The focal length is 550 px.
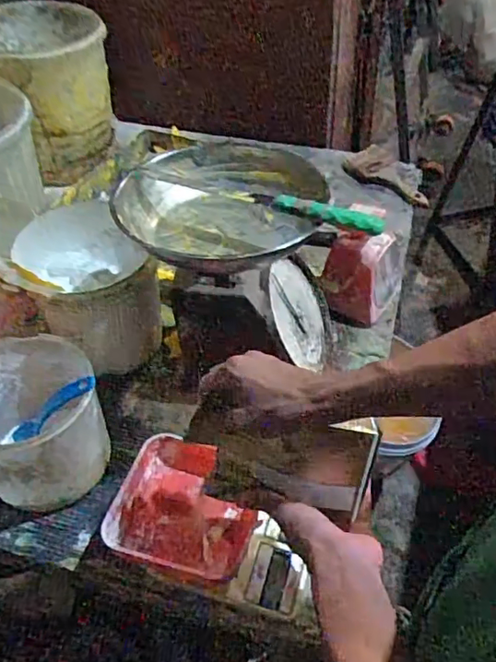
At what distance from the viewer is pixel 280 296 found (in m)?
0.764

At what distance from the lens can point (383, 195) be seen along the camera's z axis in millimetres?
1118

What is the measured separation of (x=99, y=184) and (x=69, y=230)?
321 mm

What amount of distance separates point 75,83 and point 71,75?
17 millimetres

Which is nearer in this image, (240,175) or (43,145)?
(240,175)

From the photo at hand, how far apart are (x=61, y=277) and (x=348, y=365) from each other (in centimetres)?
44.7

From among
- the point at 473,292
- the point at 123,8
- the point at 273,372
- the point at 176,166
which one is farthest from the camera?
the point at 473,292

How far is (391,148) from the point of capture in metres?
2.191

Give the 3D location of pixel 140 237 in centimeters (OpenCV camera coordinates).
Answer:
(-11.8, -10.3, 61.0)

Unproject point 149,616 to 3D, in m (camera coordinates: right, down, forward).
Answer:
(-0.125, 0.364, 0.702)

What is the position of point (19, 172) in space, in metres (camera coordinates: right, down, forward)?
(-0.371, -0.258, 0.910)

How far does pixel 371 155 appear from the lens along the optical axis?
1145 millimetres

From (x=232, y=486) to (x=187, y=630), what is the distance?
1.000ft

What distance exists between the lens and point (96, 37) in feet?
3.281

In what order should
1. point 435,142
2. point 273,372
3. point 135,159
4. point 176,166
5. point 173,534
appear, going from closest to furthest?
point 273,372, point 173,534, point 176,166, point 135,159, point 435,142

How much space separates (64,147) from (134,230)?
0.587m

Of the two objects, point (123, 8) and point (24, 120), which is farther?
point (123, 8)

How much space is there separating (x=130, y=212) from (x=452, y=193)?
1668 mm

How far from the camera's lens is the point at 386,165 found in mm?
1134

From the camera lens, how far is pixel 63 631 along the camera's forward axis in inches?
27.09

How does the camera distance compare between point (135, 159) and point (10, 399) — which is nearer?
point (10, 399)

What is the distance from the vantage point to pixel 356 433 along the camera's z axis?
48.8 cm

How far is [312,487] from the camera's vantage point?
50.4 cm
